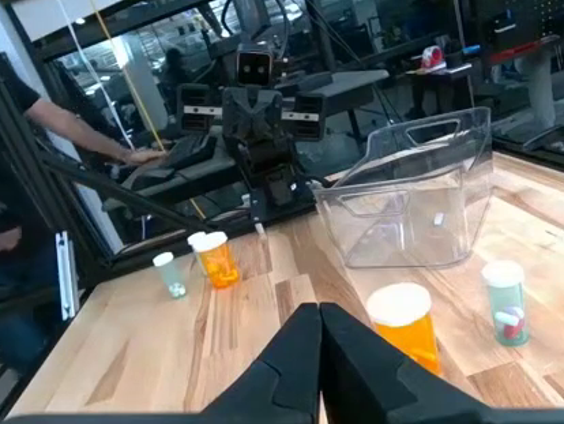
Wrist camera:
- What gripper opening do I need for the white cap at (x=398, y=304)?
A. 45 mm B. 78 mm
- A. 45 mm
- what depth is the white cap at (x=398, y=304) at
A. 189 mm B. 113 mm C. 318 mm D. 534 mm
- C. 318 mm
